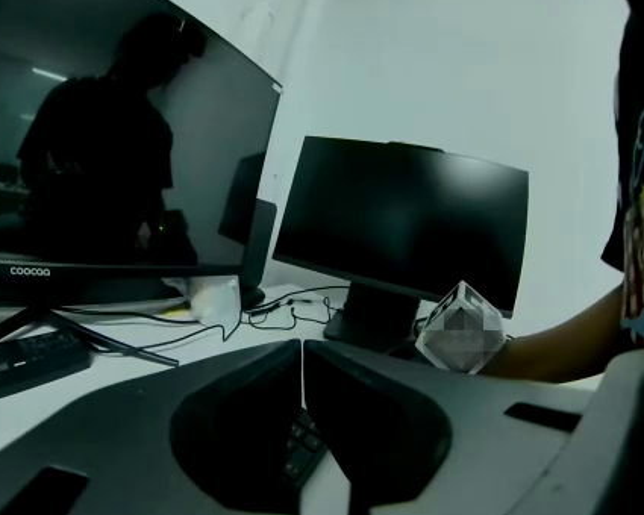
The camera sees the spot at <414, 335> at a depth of 53.2 cm.
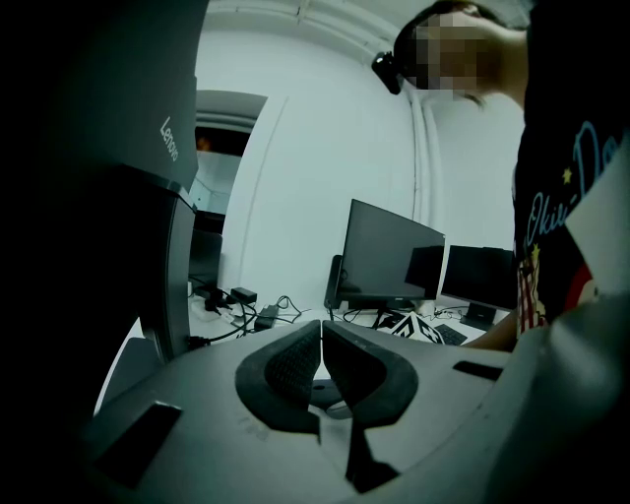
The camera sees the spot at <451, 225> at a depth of 87.5 cm.
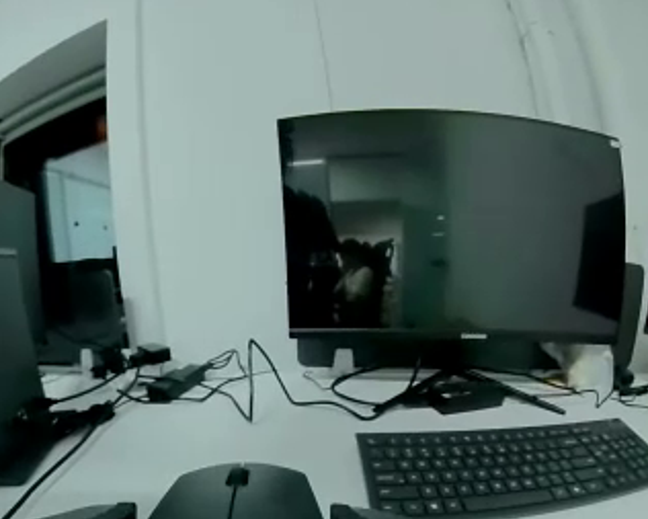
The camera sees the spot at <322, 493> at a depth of 25.6 cm.
